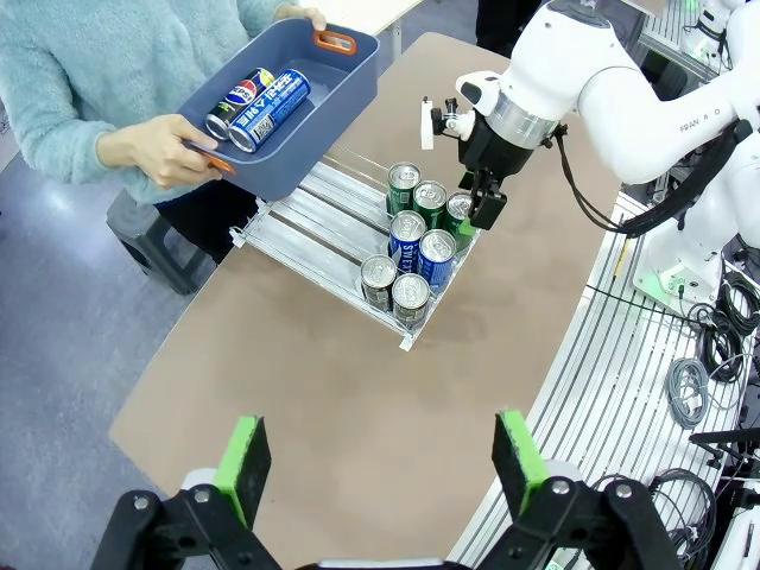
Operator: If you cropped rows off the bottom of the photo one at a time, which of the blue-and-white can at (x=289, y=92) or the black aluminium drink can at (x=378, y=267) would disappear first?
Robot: the black aluminium drink can
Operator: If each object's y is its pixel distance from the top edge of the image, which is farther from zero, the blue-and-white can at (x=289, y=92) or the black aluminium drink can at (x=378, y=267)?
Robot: the black aluminium drink can
